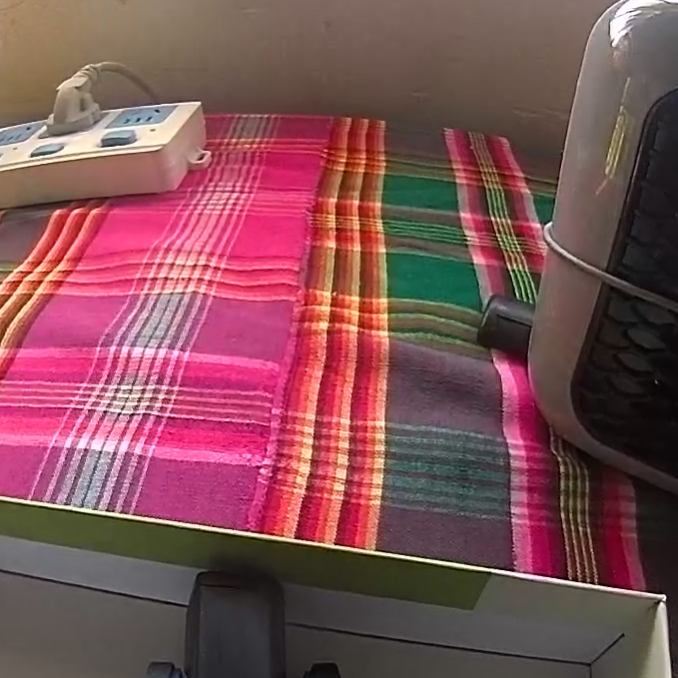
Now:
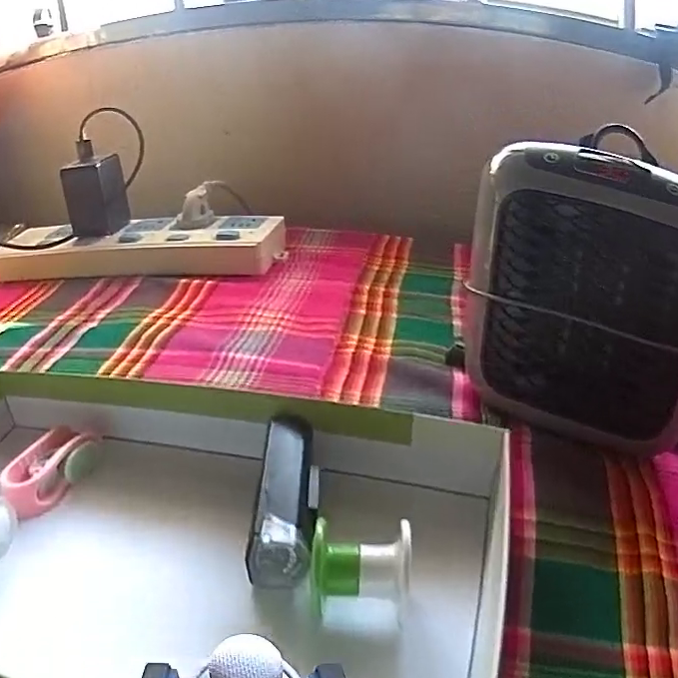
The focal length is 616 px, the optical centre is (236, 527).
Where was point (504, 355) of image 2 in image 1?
[619, 384]
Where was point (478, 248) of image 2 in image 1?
[579, 178]
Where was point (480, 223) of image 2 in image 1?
[583, 133]
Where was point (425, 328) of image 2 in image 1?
[435, 272]
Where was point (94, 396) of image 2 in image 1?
out of view
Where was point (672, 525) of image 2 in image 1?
out of view
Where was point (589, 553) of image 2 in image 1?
out of view
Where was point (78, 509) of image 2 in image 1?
out of view
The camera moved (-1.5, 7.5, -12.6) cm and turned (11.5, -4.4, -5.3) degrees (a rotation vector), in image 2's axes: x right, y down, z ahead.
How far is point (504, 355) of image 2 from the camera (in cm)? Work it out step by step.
Same point in image 1: (619, 384)
Lens distortion: too large to triangulate
Depth by eye: about 24.7 cm
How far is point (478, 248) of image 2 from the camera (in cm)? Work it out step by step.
Same point in image 1: (579, 178)
Lens distortion: too large to triangulate
Depth by eye: about 23.4 cm
